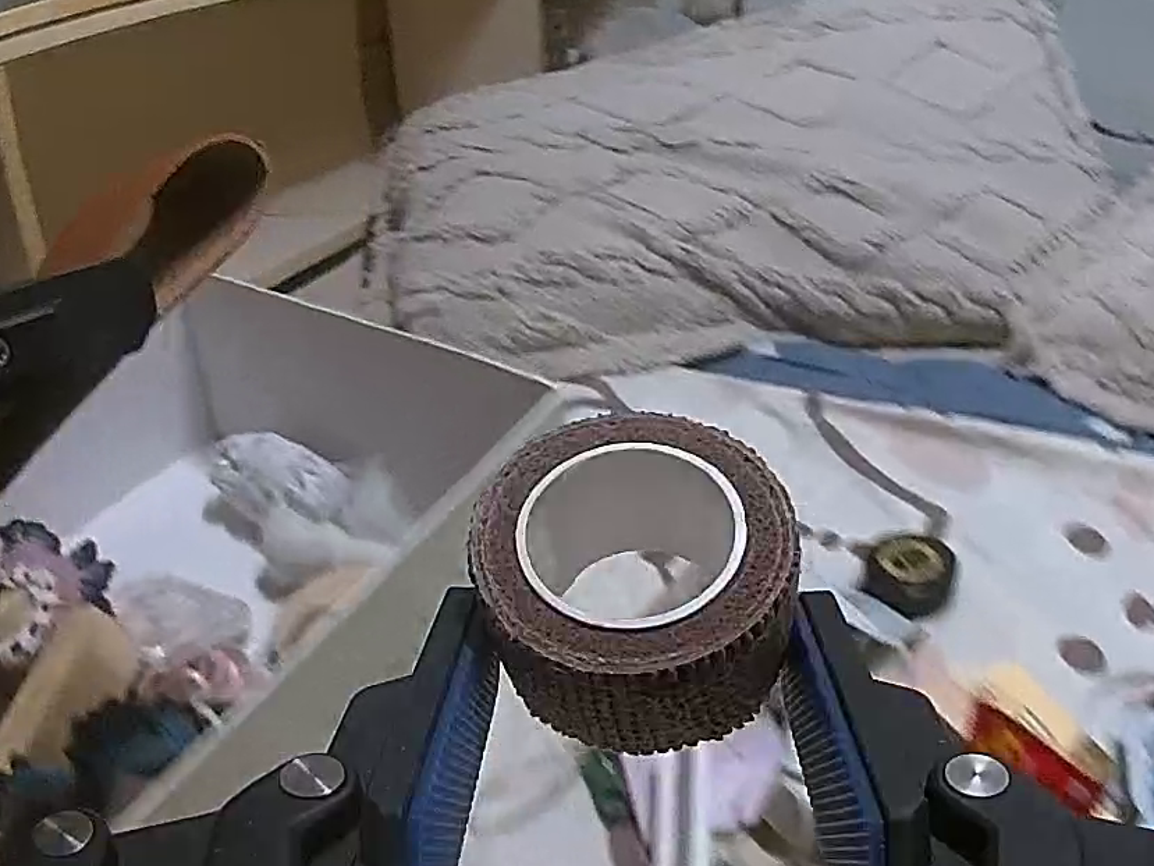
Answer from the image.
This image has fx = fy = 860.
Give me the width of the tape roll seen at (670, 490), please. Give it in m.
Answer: 0.039 m
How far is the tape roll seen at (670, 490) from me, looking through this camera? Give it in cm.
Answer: 11.8 cm
